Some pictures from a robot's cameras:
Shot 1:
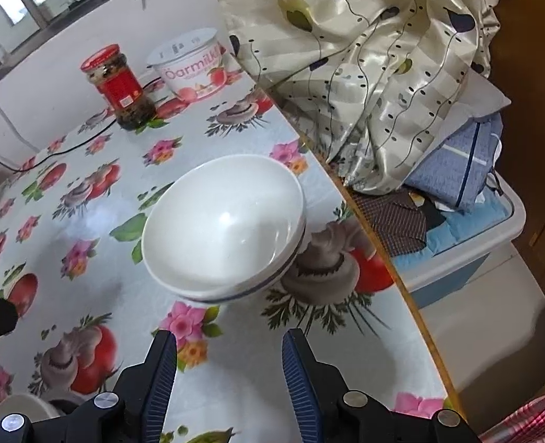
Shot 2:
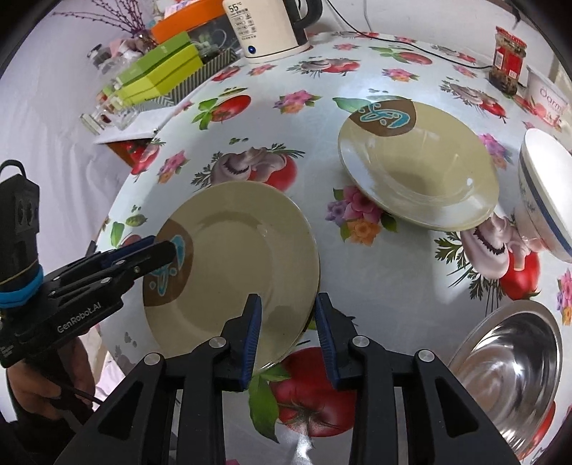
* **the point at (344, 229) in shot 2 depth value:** 6.2 inches.
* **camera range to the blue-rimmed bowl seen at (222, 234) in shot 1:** 9.5 inches.
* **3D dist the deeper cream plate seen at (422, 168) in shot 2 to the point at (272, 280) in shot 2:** 5.9 inches.
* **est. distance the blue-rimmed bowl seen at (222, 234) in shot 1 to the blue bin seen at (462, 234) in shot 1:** 20.4 inches.
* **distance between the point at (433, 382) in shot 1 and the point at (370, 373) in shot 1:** 1.6 inches.
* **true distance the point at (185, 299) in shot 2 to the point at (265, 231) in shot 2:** 3.1 inches.
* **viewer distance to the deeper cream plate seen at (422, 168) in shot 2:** 6.0 inches.
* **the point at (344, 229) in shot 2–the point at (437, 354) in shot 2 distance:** 4.4 inches.
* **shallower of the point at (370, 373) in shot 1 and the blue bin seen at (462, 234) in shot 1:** The point at (370, 373) in shot 1.
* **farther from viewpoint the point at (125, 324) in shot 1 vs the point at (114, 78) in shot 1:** The point at (114, 78) in shot 1.
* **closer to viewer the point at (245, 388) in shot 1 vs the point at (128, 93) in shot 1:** The point at (245, 388) in shot 1.
